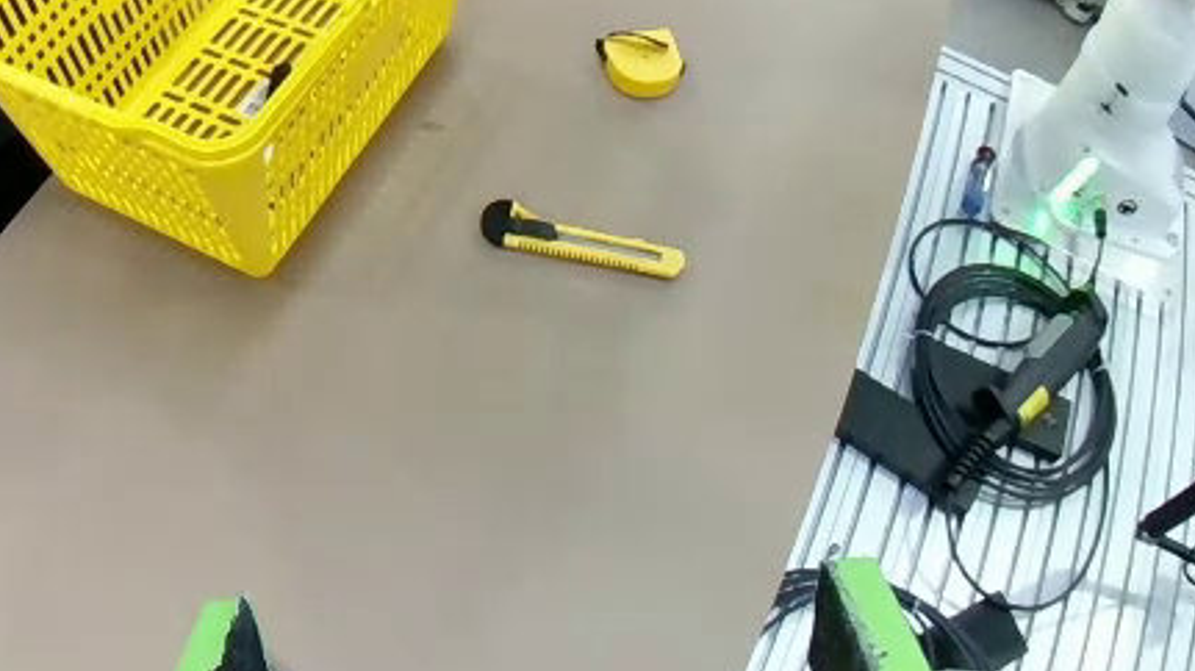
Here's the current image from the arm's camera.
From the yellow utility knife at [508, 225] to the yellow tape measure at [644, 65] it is nineteen centimetres.
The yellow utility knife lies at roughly seventy centimetres from the camera.
